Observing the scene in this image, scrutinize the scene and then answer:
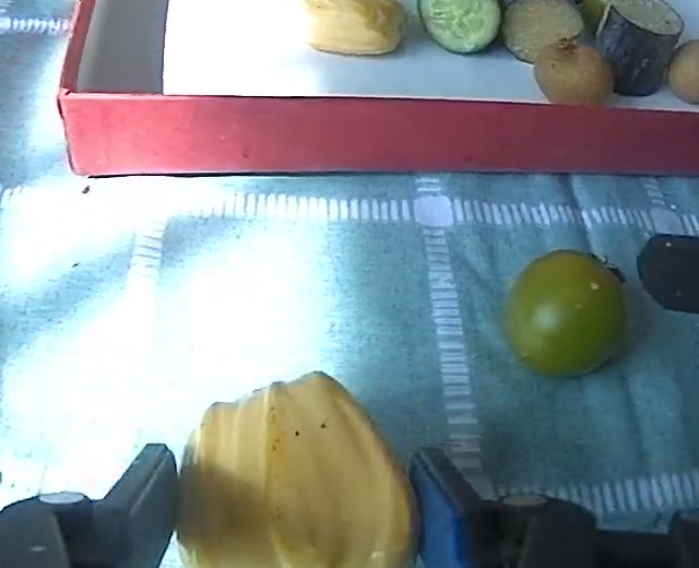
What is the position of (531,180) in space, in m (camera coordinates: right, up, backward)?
(0.065, 0.037, -0.285)

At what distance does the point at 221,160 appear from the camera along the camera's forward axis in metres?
0.261

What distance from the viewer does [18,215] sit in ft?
0.818

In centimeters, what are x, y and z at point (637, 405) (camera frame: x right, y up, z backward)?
(8.4, -3.6, -22.6)

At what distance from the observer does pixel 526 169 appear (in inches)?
11.09

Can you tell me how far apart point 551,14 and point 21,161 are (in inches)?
8.36

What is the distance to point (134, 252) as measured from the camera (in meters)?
0.243

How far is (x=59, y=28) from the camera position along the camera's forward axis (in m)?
0.321

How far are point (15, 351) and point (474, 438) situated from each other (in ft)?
0.422

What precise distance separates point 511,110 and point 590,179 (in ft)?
0.170

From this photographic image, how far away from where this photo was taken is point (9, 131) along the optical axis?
0.274 meters

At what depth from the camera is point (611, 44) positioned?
312mm

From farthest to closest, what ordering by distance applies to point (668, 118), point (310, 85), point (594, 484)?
point (310, 85), point (668, 118), point (594, 484)

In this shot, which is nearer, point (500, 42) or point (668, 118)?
point (668, 118)

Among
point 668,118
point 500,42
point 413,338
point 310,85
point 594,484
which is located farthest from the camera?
point 500,42

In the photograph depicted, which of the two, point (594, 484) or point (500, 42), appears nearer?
point (594, 484)

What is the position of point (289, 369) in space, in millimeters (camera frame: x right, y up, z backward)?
(-16, -24, -223)

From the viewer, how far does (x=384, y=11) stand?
0.304m

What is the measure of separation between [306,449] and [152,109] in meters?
0.134

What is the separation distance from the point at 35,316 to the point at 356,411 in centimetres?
11.6

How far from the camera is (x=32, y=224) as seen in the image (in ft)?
0.810

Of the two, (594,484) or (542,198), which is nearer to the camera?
(594,484)

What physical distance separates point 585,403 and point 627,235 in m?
0.074
